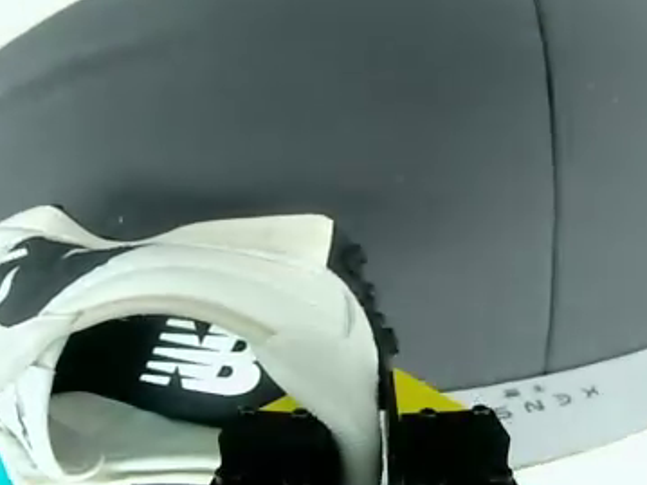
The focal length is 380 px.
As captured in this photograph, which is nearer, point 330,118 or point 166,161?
point 330,118

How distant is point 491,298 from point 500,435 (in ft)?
0.72

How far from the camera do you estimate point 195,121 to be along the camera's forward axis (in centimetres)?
28.2

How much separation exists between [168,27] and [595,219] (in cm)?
39.3

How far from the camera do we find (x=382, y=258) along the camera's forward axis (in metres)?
0.28

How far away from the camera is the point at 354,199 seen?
0.28 meters

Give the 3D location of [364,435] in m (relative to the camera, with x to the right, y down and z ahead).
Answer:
(0.010, 0.050, 0.089)

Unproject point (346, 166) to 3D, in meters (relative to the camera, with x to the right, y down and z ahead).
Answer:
(0.017, -0.055, 0.273)

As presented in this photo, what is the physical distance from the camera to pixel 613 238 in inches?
9.86

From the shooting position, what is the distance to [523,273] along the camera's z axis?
0.878 feet

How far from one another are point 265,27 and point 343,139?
4.35 inches

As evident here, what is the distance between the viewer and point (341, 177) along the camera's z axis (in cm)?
27.5

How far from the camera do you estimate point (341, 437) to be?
0.09 meters

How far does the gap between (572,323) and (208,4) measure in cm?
41.0

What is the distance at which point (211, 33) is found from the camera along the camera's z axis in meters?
0.27

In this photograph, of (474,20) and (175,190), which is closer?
(474,20)

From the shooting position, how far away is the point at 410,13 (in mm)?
244

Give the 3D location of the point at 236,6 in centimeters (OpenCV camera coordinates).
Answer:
(-7.5, -18.8, 26.0)

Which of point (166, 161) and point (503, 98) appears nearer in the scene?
point (503, 98)

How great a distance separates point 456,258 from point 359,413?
206 millimetres

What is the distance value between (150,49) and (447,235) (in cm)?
29.3
